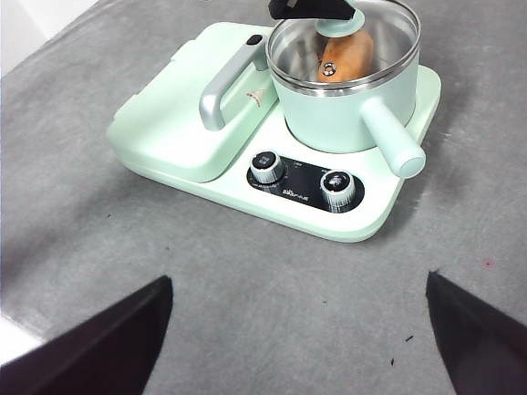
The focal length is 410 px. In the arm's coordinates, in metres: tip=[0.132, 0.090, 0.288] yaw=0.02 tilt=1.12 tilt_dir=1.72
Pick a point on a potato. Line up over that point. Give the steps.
Potato: at (346, 57)
Going straight down, the gripper lands: below the picture
Error right in the picture ≈ 0.016 m
Error up in the picture ≈ 0.313 m
Picture right, in the arm's axes = (cos(yaw), sin(yaw)) = (cos(0.02), sin(0.02)) = (1.000, 0.020)
Picture up, in the arm's axes = (-sin(yaw), cos(yaw)) = (-0.020, 1.000)
Move = error right × picture right + error up × picture up = 0.016 × (1.000, 0.020) + 0.313 × (-0.020, 1.000) = (0.010, 0.313) m
Goal = tip + move = (0.132, 0.090) + (0.010, 0.313) = (0.142, 0.403) m
Length of the move = √(0.010² + 0.313²) = 0.313 m
Lined up before moving (within 0.02 m)? 0.313 ≥ 0.02, so no
